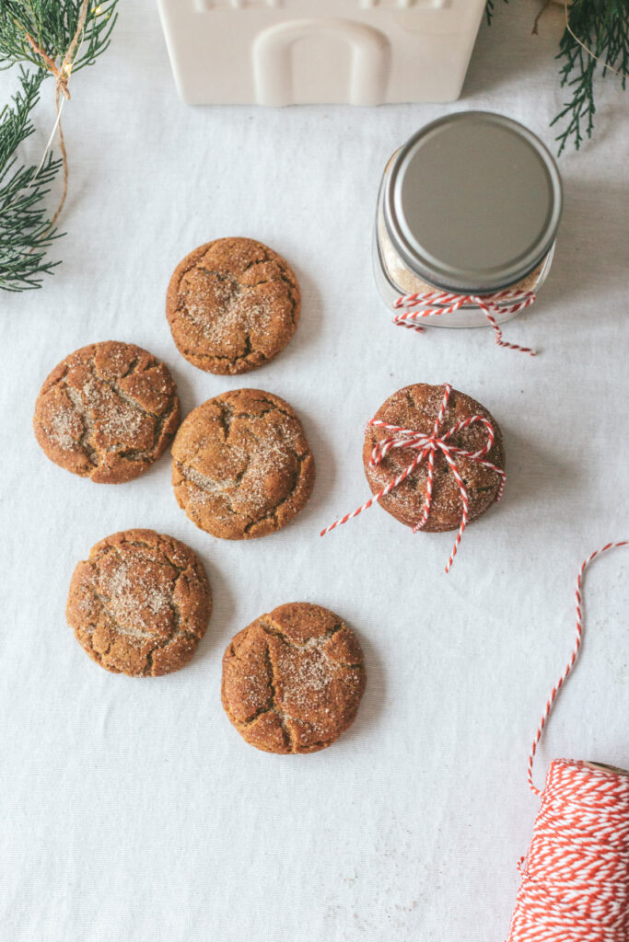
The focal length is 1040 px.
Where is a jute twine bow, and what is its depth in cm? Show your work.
Position in the image: (429, 453)
Opposite edges: (320, 534), (492, 427)
Size in pixels = √((492 - 320)² + (534 - 427)²) = 203 px
Actual size ≈ 9.5 cm
Distance from the camera = focal length · actual size / size in pixels = 1040 · 9.5 / 203 = 48.7 cm
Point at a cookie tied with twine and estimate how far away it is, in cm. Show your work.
Position in the image: (432, 460)
Opposite edges: (436, 386), (447, 571)
Size in pixels = √((447 - 436)² + (571 - 386)²) = 185 px
Actual size ≈ 8.8 cm
Distance from the camera = focal length · actual size / size in pixels = 1040 · 8.8 / 185 = 49.5 cm
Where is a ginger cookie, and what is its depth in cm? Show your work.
Position in the image: (242, 465)
Opposite edges: (233, 538), (251, 389)
Size in pixels = √((251 - 233)² + (538 - 389)²) = 150 px
Actual size ≈ 7.3 cm
Distance from the camera = focal length · actual size / size in pixels = 1040 · 7.3 / 150 = 50.6 cm
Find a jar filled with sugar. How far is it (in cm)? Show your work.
Position in the image: (466, 223)
Opposite edges: (432, 324), (502, 115)
Size in pixels = √((502 - 432)² + (324 - 115)²) = 220 px
Actual size ≈ 9.6 cm
Distance from the camera = focal length · actual size / size in pixels = 1040 · 9.6 / 220 = 45.4 cm
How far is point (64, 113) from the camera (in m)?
0.541
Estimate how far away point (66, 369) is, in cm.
51.8
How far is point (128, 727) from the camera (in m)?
0.513
